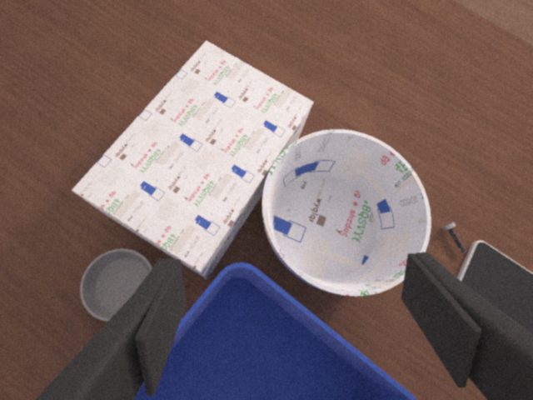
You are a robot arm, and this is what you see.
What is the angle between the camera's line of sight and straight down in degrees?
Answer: 19
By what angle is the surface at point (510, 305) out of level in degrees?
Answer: 0
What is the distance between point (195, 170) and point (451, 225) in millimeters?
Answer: 289
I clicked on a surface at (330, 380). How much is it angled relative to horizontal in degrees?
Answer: 0
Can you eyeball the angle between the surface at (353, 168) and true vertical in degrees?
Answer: 15
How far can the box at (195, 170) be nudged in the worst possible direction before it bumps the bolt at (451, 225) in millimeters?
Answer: 196
